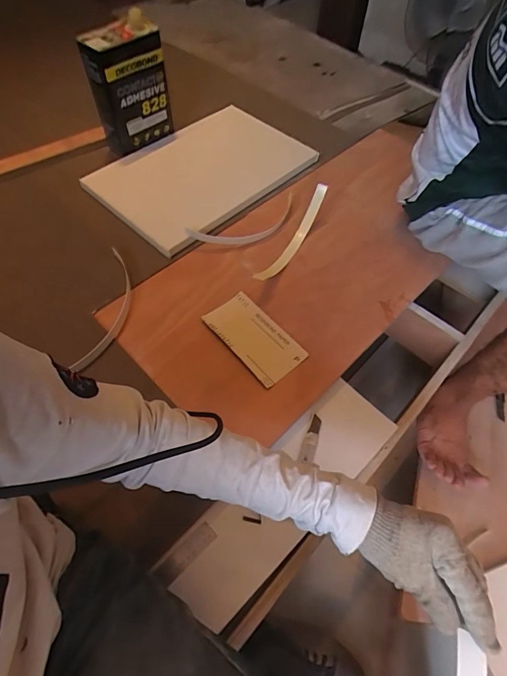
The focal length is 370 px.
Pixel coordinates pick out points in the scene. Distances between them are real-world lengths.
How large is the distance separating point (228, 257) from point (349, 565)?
69.8 centimetres

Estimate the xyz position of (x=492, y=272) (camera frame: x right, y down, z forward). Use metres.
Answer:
(0.402, -0.110, 0.629)

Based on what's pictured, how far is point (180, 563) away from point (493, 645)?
0.37 metres

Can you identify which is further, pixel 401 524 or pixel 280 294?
pixel 280 294

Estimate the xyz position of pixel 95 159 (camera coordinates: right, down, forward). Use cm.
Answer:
(-40.6, -45.9, 96.0)

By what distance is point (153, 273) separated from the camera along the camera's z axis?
776 millimetres

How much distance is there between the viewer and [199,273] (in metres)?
0.76

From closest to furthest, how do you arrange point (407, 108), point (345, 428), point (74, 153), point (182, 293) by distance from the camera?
point (345, 428)
point (182, 293)
point (74, 153)
point (407, 108)

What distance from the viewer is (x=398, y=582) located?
33.5 cm

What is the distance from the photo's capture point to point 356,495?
368 mm

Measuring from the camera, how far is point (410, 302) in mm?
762

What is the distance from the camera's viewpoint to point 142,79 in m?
0.81

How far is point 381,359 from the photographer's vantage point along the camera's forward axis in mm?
956

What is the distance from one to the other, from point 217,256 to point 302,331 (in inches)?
9.70

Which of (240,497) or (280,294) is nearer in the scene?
(240,497)

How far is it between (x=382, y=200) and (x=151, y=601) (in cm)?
91.9

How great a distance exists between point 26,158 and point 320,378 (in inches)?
35.66

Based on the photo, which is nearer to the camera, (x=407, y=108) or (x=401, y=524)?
(x=401, y=524)

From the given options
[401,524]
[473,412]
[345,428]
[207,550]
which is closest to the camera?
[401,524]

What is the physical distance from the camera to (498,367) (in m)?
0.62

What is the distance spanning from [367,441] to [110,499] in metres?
0.41

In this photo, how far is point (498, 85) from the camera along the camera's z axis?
19.88 inches

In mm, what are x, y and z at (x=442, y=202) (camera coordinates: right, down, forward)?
(346, -249, 686)
